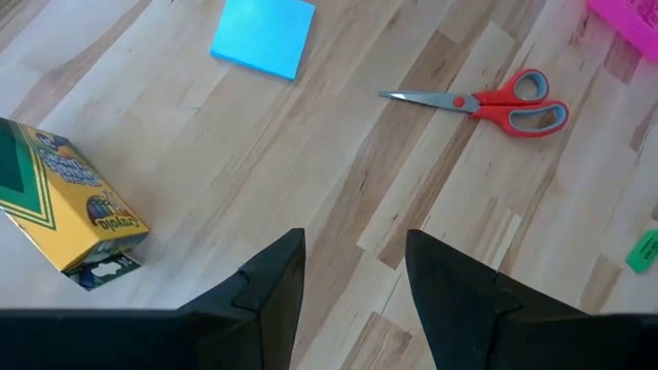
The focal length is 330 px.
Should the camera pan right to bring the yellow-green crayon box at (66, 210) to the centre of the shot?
No.
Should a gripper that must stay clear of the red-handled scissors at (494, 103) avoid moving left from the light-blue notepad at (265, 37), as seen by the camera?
No.
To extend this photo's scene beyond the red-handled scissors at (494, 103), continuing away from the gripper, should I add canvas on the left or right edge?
Right.
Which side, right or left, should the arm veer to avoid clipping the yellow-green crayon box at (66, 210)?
Right.
